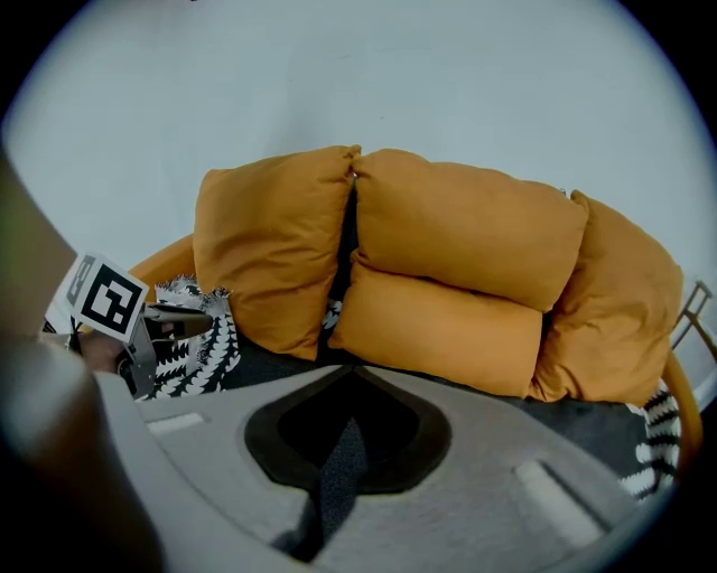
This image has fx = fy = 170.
Would you say pixel [273, 296] or pixel [309, 138] is farther from the camera?
Answer:
Pixel [309, 138]
Distance between the blanket at pixel [207, 349] and pixel [309, 138] please
[cm]
Answer:
52.7 centimetres
distance from camera to the blanket at pixel [207, 349], in cm?
Answer:
27.3 centimetres
Camera-to-pixel [458, 379] range, in cm?
Answer:
21.2 centimetres
How far is pixel [285, 375] from where the picture was taken, in cm?
Answer:
25.0 centimetres
What's the depth of pixel [268, 327] in this frame, in cm?
Answer:
26.9 centimetres
Quick one: depth of pixel [482, 153], in cm?
Answer:
22.9 centimetres
What's the camera's distance to pixel [316, 322], in cm?
Answer:
29.4 centimetres
